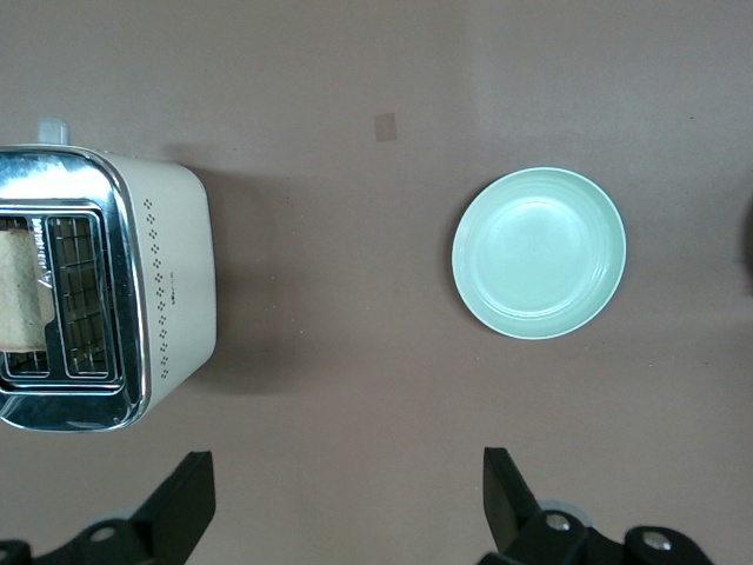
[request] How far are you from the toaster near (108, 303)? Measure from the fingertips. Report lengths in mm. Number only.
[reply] 309
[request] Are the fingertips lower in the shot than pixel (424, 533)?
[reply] no
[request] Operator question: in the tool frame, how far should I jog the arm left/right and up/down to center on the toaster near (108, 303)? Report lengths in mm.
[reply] left: 217; up: 30
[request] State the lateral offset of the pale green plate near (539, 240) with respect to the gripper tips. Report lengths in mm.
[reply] right: 196
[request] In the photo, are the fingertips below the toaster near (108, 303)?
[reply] yes
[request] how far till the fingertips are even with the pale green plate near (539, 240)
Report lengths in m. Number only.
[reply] 0.379
